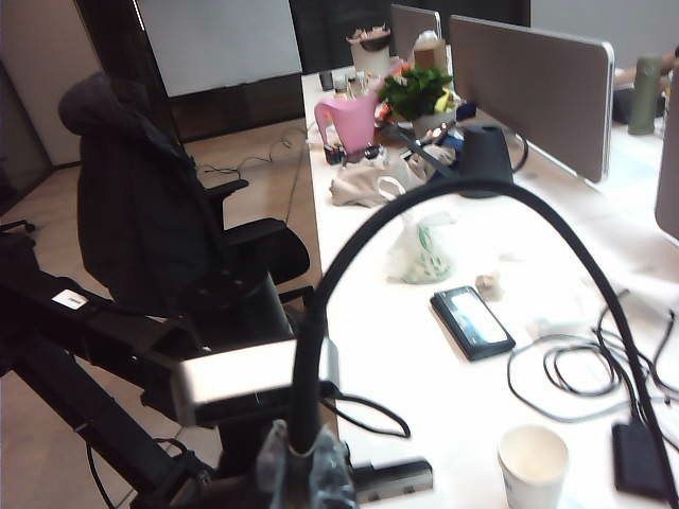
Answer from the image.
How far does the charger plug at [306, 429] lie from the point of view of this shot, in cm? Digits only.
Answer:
10
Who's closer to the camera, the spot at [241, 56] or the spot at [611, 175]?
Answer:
spot at [611, 175]
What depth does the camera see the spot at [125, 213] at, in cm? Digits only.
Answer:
152
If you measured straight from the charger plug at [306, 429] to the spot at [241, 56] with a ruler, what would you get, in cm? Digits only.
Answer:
443
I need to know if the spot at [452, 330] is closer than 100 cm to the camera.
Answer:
Yes
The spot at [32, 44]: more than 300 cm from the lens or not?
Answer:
Yes
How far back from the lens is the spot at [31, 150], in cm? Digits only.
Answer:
485
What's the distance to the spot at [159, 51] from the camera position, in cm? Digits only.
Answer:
400
